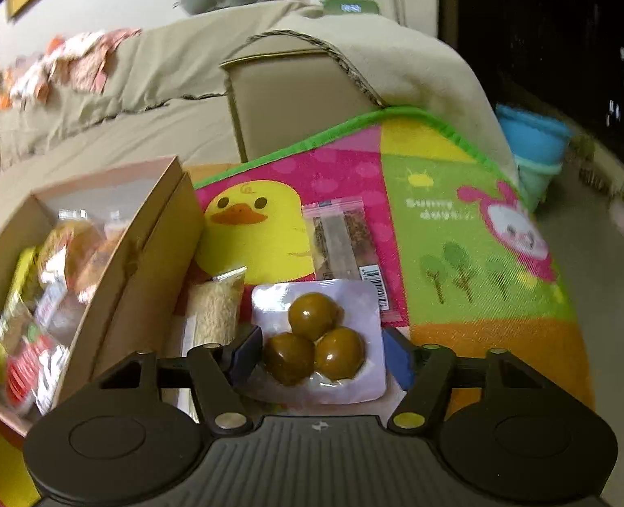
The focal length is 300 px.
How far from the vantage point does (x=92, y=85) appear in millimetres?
710

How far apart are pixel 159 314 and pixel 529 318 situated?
0.229 meters

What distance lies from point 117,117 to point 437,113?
0.962 meters

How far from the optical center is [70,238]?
0.181 meters

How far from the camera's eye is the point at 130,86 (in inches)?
29.13

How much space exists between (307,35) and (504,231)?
0.253m

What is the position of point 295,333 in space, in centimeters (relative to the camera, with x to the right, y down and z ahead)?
(-0.8, 3.8, 14.2)

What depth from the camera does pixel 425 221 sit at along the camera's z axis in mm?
222

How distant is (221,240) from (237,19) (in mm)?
778

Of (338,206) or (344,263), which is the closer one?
(344,263)

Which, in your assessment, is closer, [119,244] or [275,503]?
[275,503]

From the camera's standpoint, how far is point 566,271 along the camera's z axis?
2.686ft

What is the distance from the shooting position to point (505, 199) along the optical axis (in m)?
0.250

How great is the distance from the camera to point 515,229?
216mm

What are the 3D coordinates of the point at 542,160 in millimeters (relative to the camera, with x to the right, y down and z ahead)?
(722, -301, 718)

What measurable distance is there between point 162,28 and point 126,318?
946 millimetres

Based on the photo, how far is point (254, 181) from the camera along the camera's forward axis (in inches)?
10.76

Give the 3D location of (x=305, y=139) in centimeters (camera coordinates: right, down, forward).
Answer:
(-0.8, -11.7, 29.5)

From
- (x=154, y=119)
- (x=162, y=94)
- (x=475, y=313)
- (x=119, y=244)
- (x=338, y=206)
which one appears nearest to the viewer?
(x=119, y=244)

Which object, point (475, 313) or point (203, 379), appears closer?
point (203, 379)

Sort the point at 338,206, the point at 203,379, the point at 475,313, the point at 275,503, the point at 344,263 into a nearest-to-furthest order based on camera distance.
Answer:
1. the point at 275,503
2. the point at 203,379
3. the point at 475,313
4. the point at 344,263
5. the point at 338,206

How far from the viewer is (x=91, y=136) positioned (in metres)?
0.681

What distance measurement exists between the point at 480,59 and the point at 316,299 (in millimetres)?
679
